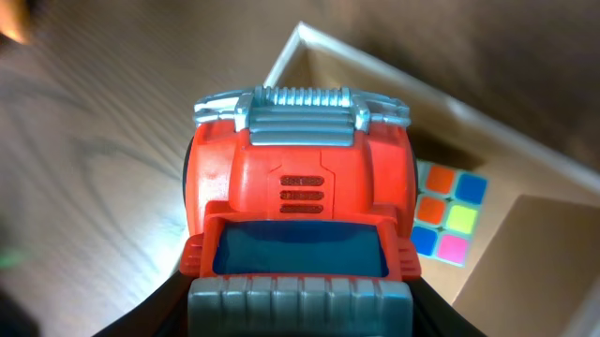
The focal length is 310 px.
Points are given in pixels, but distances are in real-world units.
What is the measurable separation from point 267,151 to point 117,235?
248 mm

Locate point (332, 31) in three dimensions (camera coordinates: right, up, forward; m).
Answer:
(0.028, 0.108, 0.241)

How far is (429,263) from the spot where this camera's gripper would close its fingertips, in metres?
0.182

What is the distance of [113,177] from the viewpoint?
0.865ft

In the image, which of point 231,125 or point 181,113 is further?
point 181,113

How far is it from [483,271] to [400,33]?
19.0 cm

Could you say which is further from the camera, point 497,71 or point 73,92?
point 73,92

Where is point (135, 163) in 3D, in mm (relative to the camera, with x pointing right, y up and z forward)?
(-140, 3, 261)

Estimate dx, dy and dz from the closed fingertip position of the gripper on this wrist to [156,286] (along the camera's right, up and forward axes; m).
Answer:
(-0.122, -0.069, 0.168)

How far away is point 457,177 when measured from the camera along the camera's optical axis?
18.4cm

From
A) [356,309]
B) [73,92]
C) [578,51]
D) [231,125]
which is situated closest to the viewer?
[356,309]

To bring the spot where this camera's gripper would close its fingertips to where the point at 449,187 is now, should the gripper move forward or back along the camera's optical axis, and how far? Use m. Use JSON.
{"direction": "forward", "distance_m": 0.090}

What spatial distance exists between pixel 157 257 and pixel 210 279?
227mm

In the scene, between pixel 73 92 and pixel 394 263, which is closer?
pixel 394 263

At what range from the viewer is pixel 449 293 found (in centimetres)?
23.6

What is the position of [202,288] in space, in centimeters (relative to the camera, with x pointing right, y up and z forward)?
(-2.0, -2.5, 6.3)

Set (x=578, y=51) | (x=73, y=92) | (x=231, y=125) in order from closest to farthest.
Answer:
(x=231, y=125) → (x=578, y=51) → (x=73, y=92)

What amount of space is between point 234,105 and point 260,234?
0.038m

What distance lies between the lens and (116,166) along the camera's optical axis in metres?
0.263

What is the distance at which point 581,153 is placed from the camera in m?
0.225

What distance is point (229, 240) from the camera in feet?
0.252

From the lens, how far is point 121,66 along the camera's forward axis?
0.260 metres

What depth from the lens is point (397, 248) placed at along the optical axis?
0.076 meters

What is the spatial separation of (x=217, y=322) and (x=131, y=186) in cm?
23.7

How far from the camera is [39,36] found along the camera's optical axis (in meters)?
0.266

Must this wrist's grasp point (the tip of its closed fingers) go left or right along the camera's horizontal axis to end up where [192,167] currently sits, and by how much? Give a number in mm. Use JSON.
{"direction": "left", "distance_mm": 29}

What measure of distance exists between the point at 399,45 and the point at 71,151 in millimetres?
293
